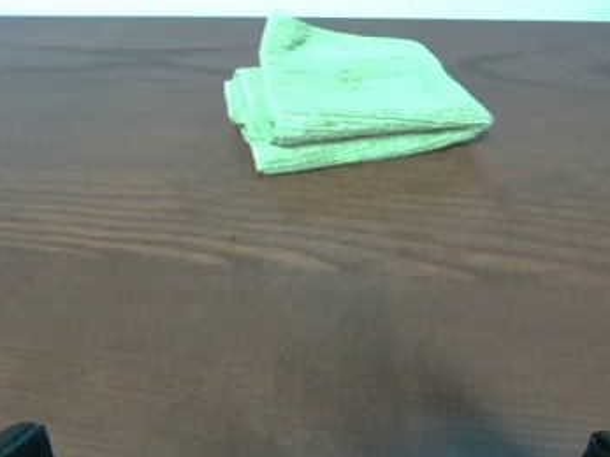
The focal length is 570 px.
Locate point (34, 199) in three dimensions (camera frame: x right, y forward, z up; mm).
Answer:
(-175, 370, 18)

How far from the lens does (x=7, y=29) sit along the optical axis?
1.934 ft

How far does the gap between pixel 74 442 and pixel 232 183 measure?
0.188 meters

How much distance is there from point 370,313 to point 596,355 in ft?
0.355

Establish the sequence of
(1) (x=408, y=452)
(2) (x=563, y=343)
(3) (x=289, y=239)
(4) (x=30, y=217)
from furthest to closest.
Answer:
(4) (x=30, y=217)
(3) (x=289, y=239)
(2) (x=563, y=343)
(1) (x=408, y=452)

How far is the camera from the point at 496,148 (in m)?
0.393

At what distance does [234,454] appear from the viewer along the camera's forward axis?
234mm

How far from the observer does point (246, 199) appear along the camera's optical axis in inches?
14.23

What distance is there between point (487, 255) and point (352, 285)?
0.259 ft

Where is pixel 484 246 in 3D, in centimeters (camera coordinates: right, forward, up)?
(10.1, 32.1, -1.1)

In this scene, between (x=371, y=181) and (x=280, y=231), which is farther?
(x=371, y=181)

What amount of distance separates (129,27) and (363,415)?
0.479m

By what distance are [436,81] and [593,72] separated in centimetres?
16.4

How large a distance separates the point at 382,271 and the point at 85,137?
0.249 m

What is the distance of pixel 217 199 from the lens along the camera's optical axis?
0.363 metres

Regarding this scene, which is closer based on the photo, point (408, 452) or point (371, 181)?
point (408, 452)

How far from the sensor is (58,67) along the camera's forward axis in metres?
0.514

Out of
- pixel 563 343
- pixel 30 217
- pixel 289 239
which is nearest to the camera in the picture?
pixel 563 343

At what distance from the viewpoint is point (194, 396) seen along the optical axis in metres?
0.255

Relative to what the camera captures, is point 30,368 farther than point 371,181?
No

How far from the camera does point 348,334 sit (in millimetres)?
278

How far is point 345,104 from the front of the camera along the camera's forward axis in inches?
14.78

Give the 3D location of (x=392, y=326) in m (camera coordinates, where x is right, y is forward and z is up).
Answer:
(0.044, 0.281, -0.049)
